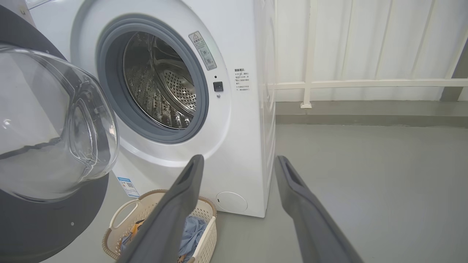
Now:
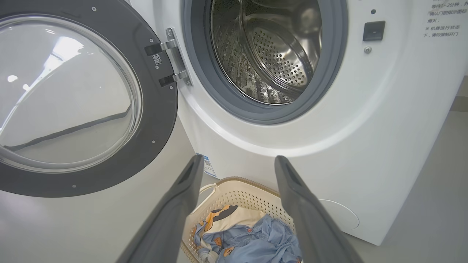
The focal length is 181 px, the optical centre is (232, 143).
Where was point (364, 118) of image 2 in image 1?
[226, 133]
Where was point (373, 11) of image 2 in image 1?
[215, 76]
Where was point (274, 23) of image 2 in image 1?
[180, 68]
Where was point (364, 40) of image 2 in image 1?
[215, 91]
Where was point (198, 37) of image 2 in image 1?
[112, 80]
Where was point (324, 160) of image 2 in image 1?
[214, 163]
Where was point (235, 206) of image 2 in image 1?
hidden
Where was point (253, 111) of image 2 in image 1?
[163, 134]
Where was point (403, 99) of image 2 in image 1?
[238, 121]
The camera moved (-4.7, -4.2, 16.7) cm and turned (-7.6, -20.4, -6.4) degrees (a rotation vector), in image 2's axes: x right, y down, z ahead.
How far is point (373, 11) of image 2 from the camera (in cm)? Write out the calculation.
Match in image 1: (215, 76)
Lens distortion: too large to triangulate
Depth ≈ 21.1 cm
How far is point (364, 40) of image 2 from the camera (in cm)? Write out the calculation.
Match in image 1: (215, 91)
Lens distortion: small
With the camera's turn undone = (215, 91) rotated by (7.6, 20.4, 6.4) degrees = (289, 63)
Disparity in x = 289 − 364 = -75 px
Pixels from centre = 289 − 232 = 57 px
Depth = (focal length × move right − pixels from centre × move ahead) ÷ disparity = (181 × (-4.7) − 57 × 16.7) ÷ (-75) = (-850.7 − 951.9) ÷ (-75) = -1802.6 ÷ (-75) = 24.0 cm
